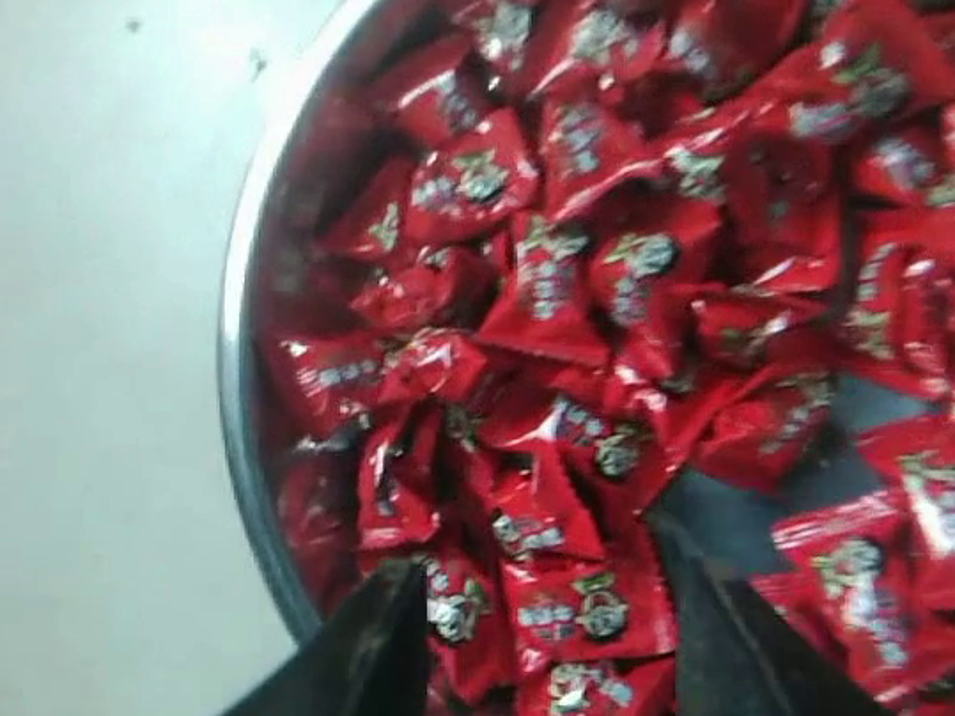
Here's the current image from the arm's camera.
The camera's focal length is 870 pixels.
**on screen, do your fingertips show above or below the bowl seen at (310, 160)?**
below

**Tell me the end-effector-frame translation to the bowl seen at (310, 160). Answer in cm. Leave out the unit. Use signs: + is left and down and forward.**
[6.0, -4.9, 12.4]

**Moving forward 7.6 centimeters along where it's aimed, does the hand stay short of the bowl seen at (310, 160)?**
yes

